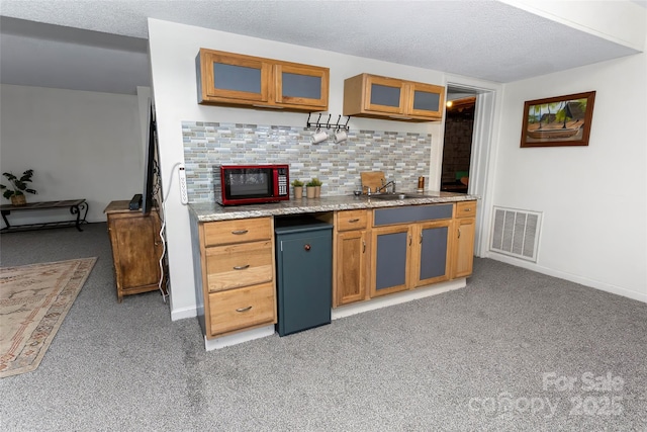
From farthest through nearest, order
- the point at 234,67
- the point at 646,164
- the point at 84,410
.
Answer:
1. the point at 646,164
2. the point at 234,67
3. the point at 84,410

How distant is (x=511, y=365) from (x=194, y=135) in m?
2.70

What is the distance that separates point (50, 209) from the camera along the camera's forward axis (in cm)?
581

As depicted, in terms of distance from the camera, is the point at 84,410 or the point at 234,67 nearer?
the point at 84,410

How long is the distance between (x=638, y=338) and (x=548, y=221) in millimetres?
1524

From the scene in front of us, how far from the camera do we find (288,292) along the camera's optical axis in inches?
92.0

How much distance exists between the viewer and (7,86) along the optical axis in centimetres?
535

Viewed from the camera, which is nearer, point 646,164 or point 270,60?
point 270,60

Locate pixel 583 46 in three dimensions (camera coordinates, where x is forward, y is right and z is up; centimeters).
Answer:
(266, 212, 138)

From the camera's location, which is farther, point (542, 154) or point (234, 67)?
point (542, 154)

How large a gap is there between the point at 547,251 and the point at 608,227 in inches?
24.1

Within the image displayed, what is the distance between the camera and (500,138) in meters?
4.05

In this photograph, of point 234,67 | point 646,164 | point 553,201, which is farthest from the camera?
point 553,201

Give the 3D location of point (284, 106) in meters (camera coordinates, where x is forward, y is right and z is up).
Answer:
(2.52, -0.30, 0.84)

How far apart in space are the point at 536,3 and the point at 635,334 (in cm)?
243

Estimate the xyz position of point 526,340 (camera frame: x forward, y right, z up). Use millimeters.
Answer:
(2316, 1438, -882)

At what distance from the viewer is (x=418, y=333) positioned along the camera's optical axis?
242 cm

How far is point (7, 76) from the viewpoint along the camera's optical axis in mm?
4773

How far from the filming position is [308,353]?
2172 mm

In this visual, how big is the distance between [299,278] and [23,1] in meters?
2.39

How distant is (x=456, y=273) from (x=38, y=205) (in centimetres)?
643

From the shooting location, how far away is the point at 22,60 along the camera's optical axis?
391 cm

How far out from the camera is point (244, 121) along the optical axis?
265 centimetres
